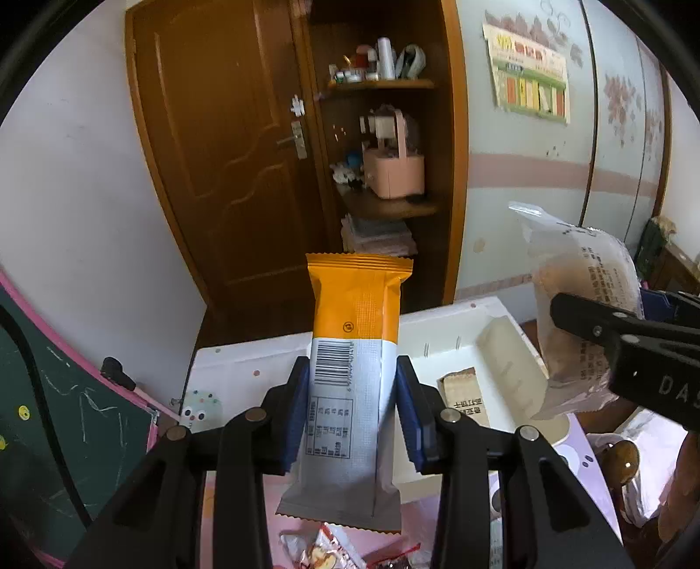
The surface at 143,380 is farther from the camera than the surface at 394,385 by seventy-two centimetres.
Relative to the camera, the surface at 289,337 sits at a depth of fifty-one centimetres.
Comparing the surface at 163,398 and the surface at 355,268, the smaller distance from the camera belongs to the surface at 355,268.
Out of the surface at 336,148 and the surface at 347,205, the one further from the camera is the surface at 336,148.
The 3D distance between the surface at 336,148 and the surface at 394,385 comes to one hundred twenty-eight centimetres.
The vector from the surface at 347,205 to the surface at 289,337 has a length of fifty-seven centimetres.
